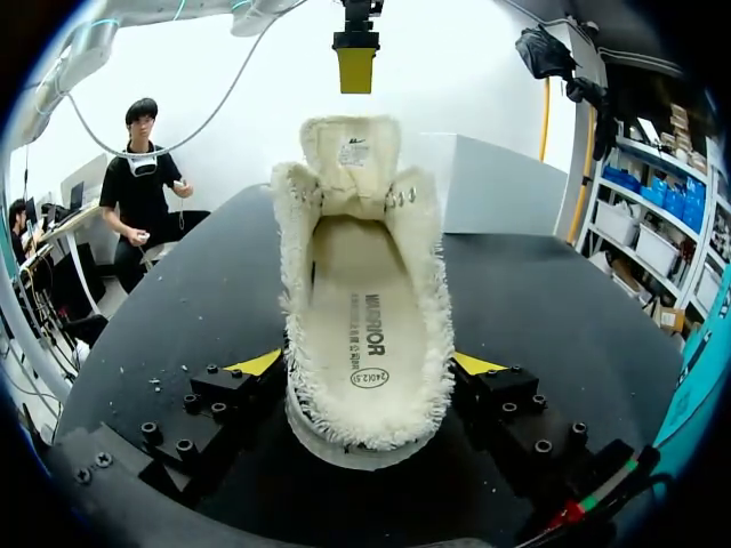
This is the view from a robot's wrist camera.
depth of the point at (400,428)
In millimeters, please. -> 68 mm or so.
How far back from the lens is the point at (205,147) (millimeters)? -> Depth: 1187 mm.
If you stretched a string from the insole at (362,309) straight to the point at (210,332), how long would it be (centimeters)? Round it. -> It comes to 11 cm.
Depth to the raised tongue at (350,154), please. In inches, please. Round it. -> Roughly 6 in.
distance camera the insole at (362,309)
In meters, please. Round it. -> Estimated at 0.14 m.
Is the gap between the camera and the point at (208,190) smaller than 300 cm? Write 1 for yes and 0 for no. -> 1
